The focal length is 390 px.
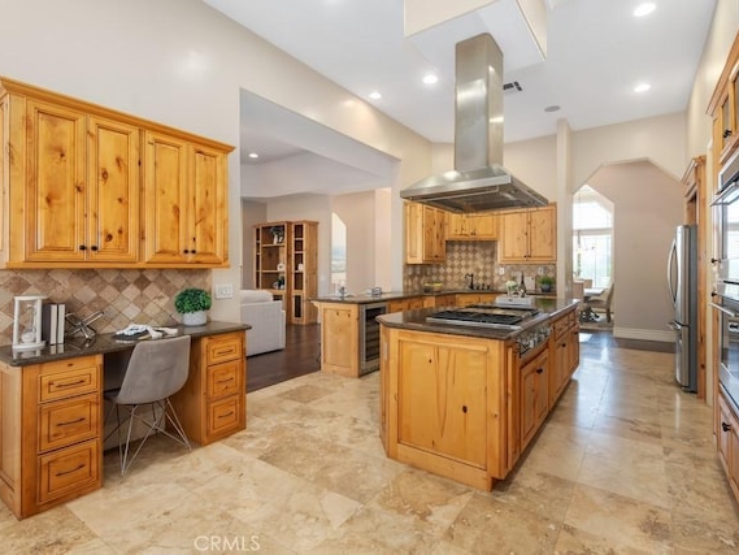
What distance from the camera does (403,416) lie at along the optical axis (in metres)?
2.56

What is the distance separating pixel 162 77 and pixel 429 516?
348 cm

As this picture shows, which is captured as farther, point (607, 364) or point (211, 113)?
point (607, 364)

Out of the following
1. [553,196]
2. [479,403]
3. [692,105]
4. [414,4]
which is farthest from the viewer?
[553,196]

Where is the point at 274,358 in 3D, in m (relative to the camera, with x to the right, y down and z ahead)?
(-1.35, 1.16, 5.59)

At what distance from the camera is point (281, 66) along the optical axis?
153 inches

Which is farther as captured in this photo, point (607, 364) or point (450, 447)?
point (607, 364)

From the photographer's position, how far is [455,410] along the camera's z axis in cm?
232

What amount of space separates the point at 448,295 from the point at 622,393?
2.68 m

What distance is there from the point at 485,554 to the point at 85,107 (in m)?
3.22

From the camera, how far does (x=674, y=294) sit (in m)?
4.24

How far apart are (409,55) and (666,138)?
155 inches

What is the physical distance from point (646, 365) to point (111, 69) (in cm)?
644

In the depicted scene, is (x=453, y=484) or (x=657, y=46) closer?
(x=453, y=484)

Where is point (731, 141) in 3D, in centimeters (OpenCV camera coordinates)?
(198, -74, 206)

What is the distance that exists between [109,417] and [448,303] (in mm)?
4553

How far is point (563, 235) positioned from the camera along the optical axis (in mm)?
5651

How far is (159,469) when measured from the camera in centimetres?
253

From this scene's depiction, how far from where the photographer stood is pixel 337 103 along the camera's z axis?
458cm

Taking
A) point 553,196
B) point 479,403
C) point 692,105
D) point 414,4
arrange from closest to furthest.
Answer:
1. point 479,403
2. point 414,4
3. point 692,105
4. point 553,196

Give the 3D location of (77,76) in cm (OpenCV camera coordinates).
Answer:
(-190, -131, 258)

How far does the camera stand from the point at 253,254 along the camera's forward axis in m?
9.79

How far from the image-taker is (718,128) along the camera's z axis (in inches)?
96.0
